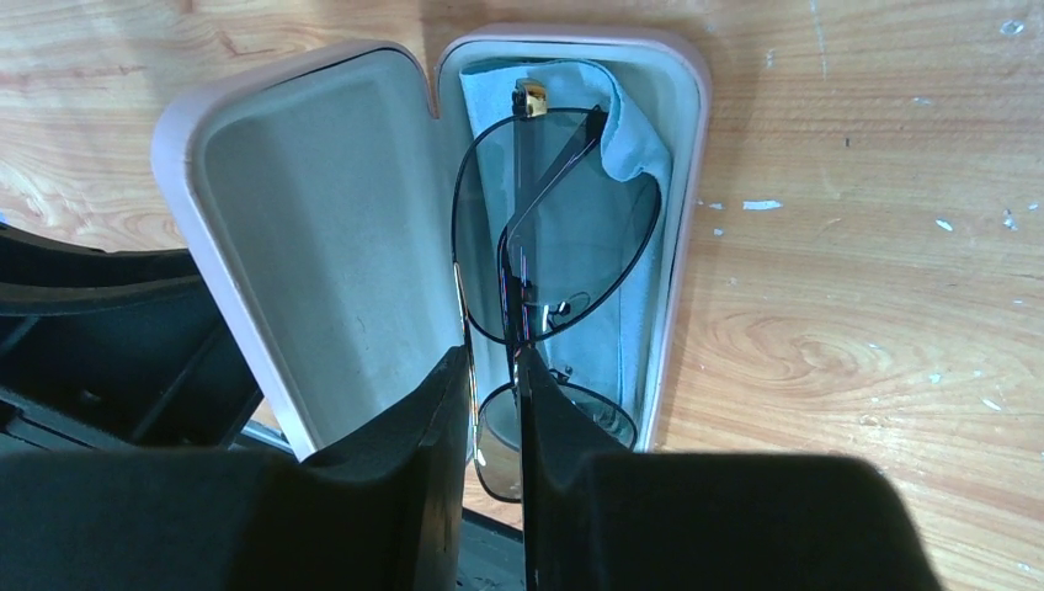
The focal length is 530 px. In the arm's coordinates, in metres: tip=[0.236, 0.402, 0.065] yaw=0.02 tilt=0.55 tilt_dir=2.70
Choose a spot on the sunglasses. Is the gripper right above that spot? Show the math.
Sunglasses: at (579, 246)
Where the gripper would land: (529, 321)
Offset right in the picture ≈ 0.011 m
Offset up in the picture ≈ 0.025 m
Picture right, in the arm's axes = (cos(yaw), sin(yaw)) = (cos(0.02), sin(0.02)) = (1.000, 0.020)
Picture up, in the arm's axes = (-sin(yaw), cos(yaw)) = (-0.020, 1.000)
Move = offset right × picture right + offset up × picture up = 0.011 × (1.000, 0.020) + 0.025 × (-0.020, 1.000) = (0.010, 0.025) m
Target = tip + move = (0.236, 0.402) + (0.010, 0.025) = (0.246, 0.427) m
Distance to move = √(0.010² + 0.025²) = 0.027 m
Lined up (within 0.02 m)? 0.027 ≥ 0.02, so no
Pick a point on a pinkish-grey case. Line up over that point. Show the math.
Pinkish-grey case: at (320, 209)
Where the gripper would land: (529, 321)
Offset right in the picture ≈ -0.045 m
Offset up in the picture ≈ 0.041 m
Picture right, in the arm's axes = (cos(yaw), sin(yaw)) = (cos(0.02), sin(0.02)) = (1.000, 0.020)
Picture up, in the arm's axes = (-sin(yaw), cos(yaw)) = (-0.020, 1.000)
Move = offset right × picture right + offset up × picture up = -0.045 × (1.000, 0.020) + 0.041 × (-0.020, 1.000) = (-0.046, 0.040) m
Target = tip + move = (0.236, 0.402) + (-0.046, 0.040) = (0.190, 0.442) m
Distance to move = √((-0.046)² + 0.040²) = 0.061 m
Lined up to begin with (within 0.02 m)? 0.061 ≥ 0.02, so no
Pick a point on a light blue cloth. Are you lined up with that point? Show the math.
Light blue cloth: at (617, 137)
Where the gripper would land: (529, 321)
Offset right in the picture ≈ 0.019 m
Offset up in the picture ≈ 0.059 m
Picture right, in the arm's axes = (cos(yaw), sin(yaw)) = (cos(0.02), sin(0.02)) = (1.000, 0.020)
Picture up, in the arm's axes = (-sin(yaw), cos(yaw)) = (-0.020, 1.000)
Move = offset right × picture right + offset up × picture up = 0.019 × (1.000, 0.020) + 0.059 × (-0.020, 1.000) = (0.018, 0.059) m
Target = tip + move = (0.236, 0.402) + (0.018, 0.059) = (0.254, 0.461) m
Distance to move = √(0.018² + 0.059²) = 0.062 m
Lined up (within 0.02 m)? 0.062 ≥ 0.02, so no
